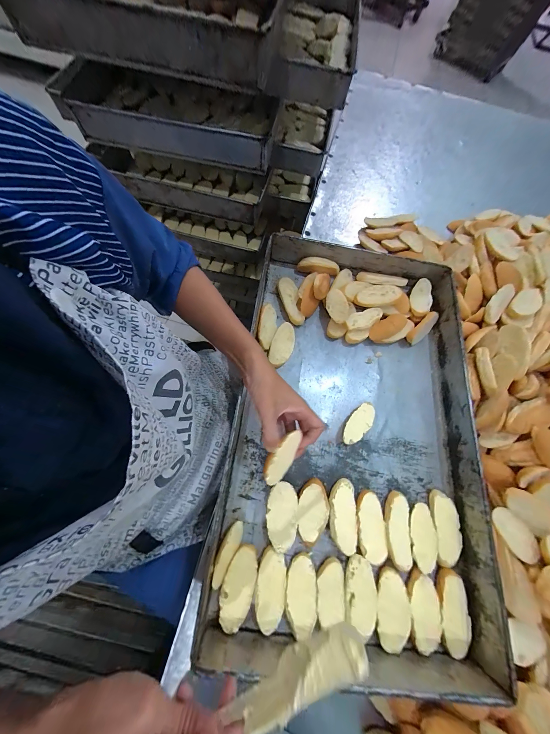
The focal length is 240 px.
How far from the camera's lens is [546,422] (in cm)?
37.6

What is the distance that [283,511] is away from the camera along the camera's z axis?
35.0 cm

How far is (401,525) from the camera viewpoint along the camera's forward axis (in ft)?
1.172

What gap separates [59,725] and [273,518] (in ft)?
0.769

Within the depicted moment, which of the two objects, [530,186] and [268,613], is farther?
[530,186]

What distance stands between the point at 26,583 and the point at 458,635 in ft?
1.580

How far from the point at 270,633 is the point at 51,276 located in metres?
0.446

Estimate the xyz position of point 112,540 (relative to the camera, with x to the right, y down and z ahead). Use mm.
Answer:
(-154, 165, 232)

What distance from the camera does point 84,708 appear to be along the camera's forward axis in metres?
0.173

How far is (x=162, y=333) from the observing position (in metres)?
0.224

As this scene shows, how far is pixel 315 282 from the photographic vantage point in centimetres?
45.5

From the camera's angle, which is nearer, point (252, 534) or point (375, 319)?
point (252, 534)

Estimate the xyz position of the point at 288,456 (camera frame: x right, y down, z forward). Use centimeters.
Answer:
(1.9, 12.1, 33.0)

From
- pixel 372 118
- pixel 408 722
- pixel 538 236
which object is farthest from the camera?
pixel 372 118

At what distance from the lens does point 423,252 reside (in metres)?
0.528

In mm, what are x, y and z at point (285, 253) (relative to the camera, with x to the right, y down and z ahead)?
(21, -230, 495)

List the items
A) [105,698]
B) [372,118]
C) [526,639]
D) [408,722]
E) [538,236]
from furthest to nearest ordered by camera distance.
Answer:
[372,118]
[538,236]
[526,639]
[408,722]
[105,698]

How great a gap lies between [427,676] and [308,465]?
0.854ft

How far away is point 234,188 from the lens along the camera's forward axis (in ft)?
2.015

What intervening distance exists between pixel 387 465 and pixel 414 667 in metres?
0.228

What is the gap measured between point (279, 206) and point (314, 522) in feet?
2.383

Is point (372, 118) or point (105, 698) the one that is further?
point (372, 118)

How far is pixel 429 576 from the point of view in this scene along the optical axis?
33.8 cm
